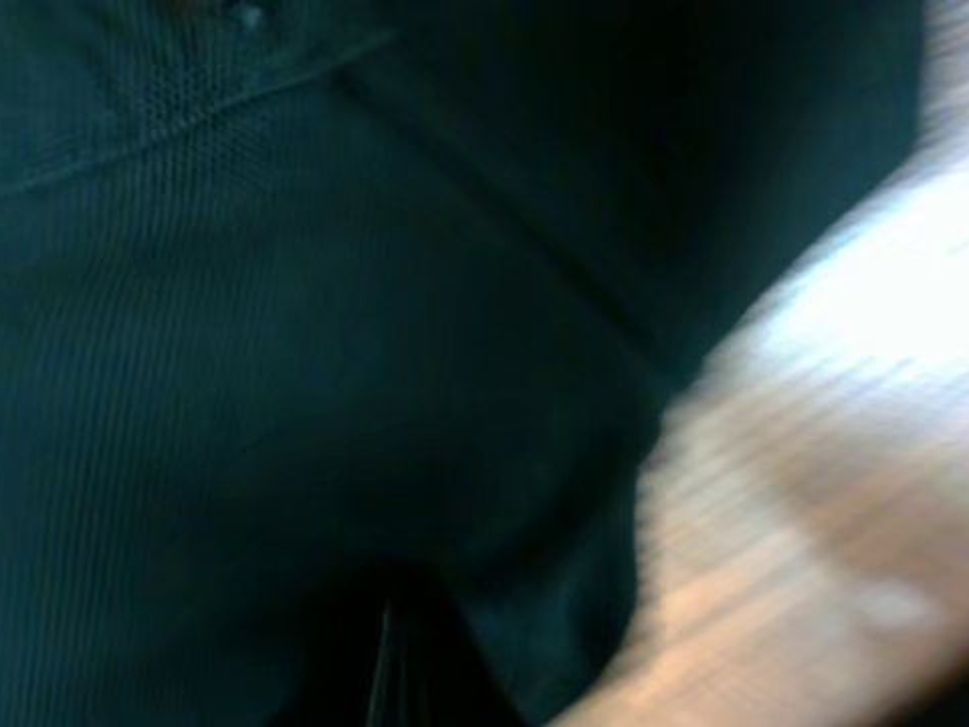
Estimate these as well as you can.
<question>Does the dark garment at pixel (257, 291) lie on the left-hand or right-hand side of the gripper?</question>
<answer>left</answer>
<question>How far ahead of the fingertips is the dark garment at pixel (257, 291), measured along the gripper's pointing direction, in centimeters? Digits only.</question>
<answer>6</answer>
